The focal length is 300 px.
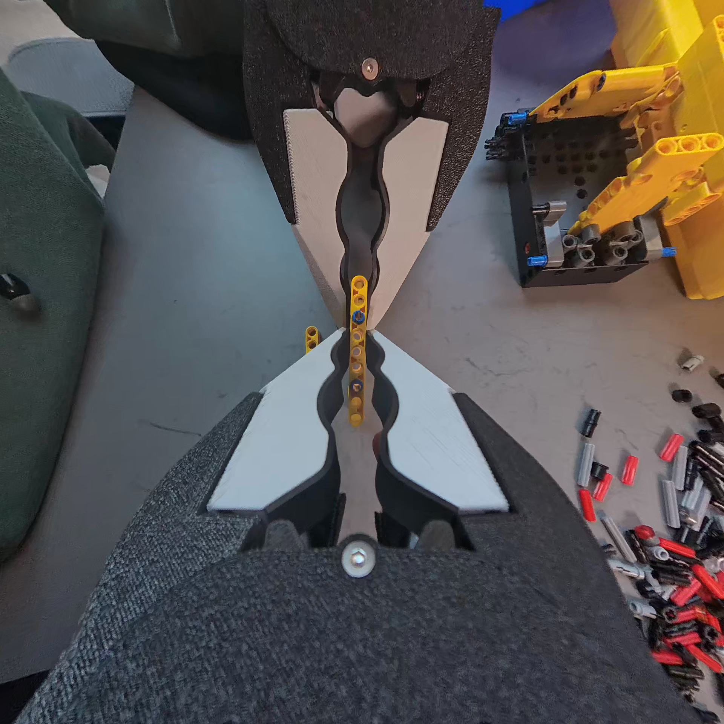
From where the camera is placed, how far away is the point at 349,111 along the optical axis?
0.13 m

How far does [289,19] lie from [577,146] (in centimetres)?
16.8

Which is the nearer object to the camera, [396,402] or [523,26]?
[396,402]

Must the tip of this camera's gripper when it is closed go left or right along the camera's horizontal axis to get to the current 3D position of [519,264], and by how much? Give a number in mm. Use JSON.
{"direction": "right", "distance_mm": 99}

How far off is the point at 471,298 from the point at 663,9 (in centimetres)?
17.0

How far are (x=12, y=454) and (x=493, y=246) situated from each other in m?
0.30

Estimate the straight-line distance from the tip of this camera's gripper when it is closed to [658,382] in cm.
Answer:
17.6

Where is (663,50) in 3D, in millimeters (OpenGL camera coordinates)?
(158, 163, -159)

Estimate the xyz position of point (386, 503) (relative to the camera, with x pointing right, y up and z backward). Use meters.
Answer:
(0.006, -0.036, -0.078)

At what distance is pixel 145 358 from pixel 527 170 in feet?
0.86

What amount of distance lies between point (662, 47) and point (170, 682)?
0.984 ft

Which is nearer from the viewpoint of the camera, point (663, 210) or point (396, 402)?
point (396, 402)

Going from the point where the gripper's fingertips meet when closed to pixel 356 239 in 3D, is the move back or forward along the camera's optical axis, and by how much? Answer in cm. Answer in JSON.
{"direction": "forward", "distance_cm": 4.9}

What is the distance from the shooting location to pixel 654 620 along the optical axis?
15.6 cm

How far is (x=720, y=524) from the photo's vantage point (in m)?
0.16

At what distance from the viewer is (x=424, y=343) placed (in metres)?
0.19

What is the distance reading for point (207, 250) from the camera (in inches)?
8.14

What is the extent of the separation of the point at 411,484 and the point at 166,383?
0.19 metres

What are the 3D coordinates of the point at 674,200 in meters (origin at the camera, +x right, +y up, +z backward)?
(0.154, 0.079, -0.149)

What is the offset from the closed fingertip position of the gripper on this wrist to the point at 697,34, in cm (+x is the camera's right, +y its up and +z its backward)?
(16.9, 15.0, 0.0)

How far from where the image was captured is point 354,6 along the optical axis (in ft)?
0.32

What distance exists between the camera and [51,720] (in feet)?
0.13

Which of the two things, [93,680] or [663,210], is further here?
[663,210]

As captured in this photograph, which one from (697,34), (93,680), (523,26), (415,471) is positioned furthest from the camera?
(523,26)

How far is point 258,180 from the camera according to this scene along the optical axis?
21.3cm

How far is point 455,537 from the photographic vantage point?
0.202 feet

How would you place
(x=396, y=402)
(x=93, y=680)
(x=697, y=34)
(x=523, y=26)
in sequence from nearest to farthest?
(x=93, y=680) < (x=396, y=402) < (x=697, y=34) < (x=523, y=26)
